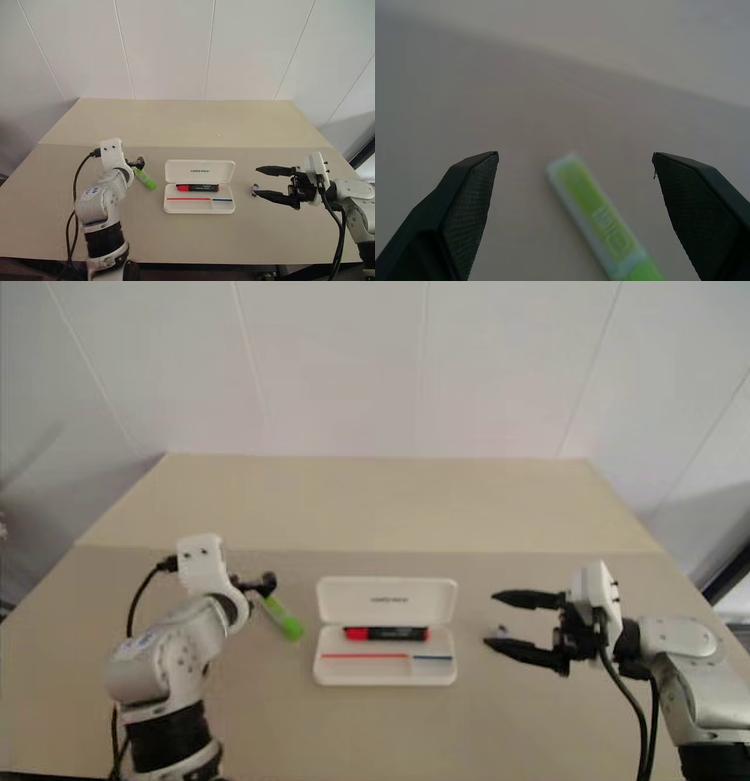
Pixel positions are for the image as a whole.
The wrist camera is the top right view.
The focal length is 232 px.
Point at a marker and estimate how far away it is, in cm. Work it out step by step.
Pixel: (600, 225)
Edge pixels: (584, 237), (619, 214)
Size in the image = sqrt((619 - 584)^2 + (237 - 214)^2) = 42 px
True size: about 2.9 cm
Distance from the camera = focal length * true size / size in the image = 232 * 2.9 / 42 = 16.0 cm
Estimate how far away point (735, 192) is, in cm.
6.4
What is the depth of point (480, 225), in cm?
8.0
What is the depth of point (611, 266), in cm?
14.2
